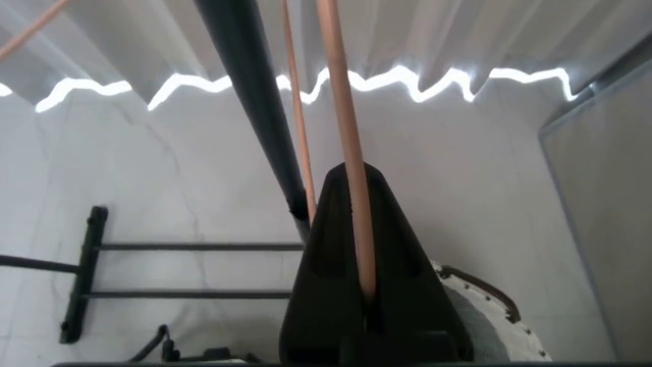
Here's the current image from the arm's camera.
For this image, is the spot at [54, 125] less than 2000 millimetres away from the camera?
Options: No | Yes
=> Yes
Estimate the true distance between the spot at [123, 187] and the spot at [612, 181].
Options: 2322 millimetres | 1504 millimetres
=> 1504 millimetres
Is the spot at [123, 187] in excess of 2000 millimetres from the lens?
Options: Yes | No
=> No
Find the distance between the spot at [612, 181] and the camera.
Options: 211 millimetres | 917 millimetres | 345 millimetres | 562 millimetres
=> 917 millimetres
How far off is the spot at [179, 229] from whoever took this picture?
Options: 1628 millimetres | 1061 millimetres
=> 1061 millimetres
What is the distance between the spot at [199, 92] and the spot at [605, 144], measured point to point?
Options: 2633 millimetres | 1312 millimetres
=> 1312 millimetres
